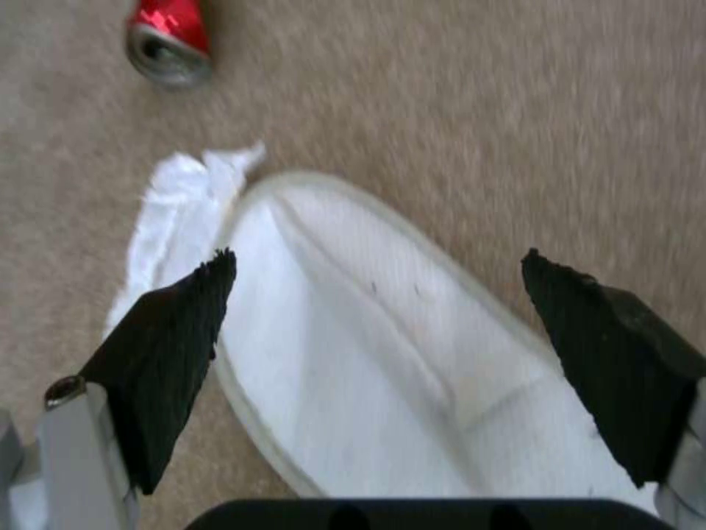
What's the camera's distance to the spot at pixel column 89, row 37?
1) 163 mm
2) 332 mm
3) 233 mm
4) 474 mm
2) 332 mm
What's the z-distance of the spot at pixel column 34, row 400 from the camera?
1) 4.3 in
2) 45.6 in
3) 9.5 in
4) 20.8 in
3) 9.5 in
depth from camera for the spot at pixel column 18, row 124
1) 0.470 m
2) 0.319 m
2) 0.319 m
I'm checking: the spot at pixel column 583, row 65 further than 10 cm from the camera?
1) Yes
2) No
1) Yes
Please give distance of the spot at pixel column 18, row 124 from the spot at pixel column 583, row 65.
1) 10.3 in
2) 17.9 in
2) 17.9 in
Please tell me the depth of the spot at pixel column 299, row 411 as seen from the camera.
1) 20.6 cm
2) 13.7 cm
1) 20.6 cm
